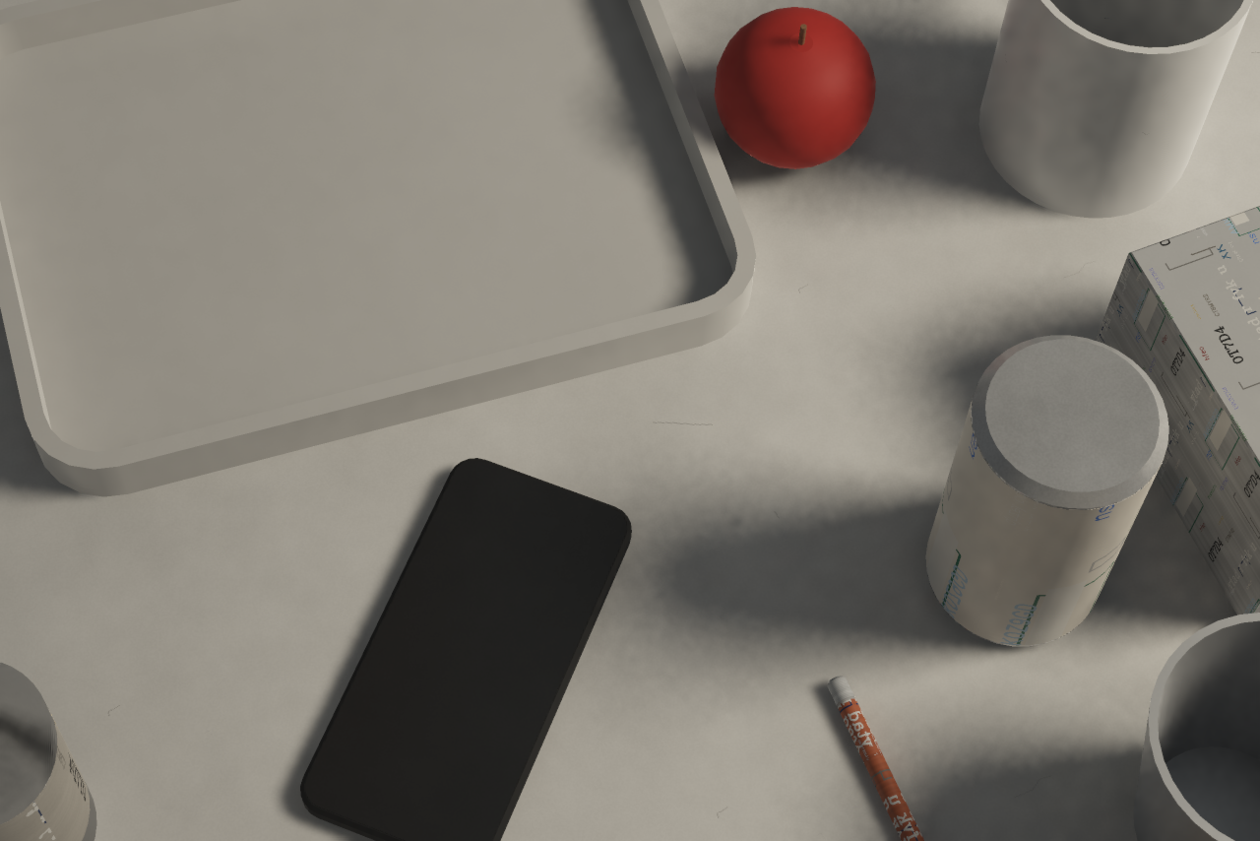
quick check: the spot at pixel x=77, y=196 or the spot at pixel x=1010, y=581 closer to cam? Use a full sentence.
Answer: Of the spot at pixel x=77, y=196 and the spot at pixel x=1010, y=581, the one in front from the camera's view is the spot at pixel x=1010, y=581.
quick check: the can seen at x=1044, y=487 or the spot at pixel x=1162, y=557 closer to cam? Use a full sentence.
Answer: Of the can seen at x=1044, y=487 and the spot at pixel x=1162, y=557, the one in front from the camera's view is the can seen at x=1044, y=487.
From where this photo was taken, how far away is the spot at pixel x=812, y=132? Use a full sentence.
Answer: The distance between the lens and the spot at pixel x=812, y=132 is 94.7 cm.
